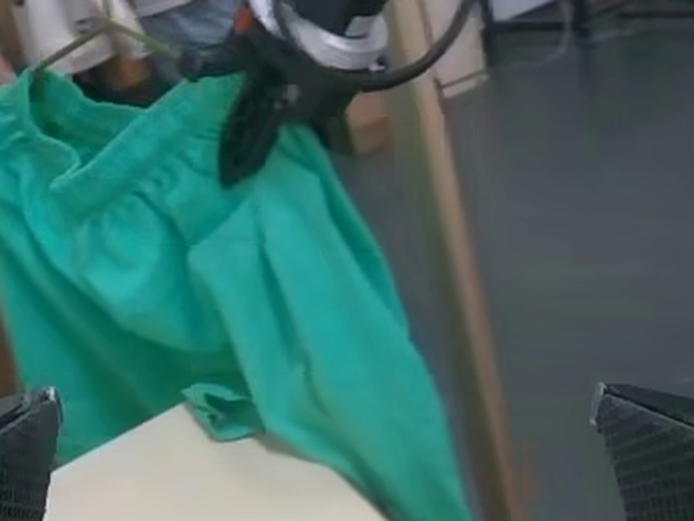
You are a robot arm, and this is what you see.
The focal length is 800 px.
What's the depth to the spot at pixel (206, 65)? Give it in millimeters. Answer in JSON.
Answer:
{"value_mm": 421}
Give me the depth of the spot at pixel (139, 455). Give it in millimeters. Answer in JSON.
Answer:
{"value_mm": 477}
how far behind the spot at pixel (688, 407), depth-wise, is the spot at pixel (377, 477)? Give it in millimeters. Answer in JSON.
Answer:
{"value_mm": 345}
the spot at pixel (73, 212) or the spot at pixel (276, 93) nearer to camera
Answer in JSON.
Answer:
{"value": "spot at pixel (276, 93)"}
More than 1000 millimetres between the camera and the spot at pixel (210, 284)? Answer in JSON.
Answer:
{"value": false}
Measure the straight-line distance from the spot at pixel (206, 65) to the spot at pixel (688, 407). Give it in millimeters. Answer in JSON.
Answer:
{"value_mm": 367}
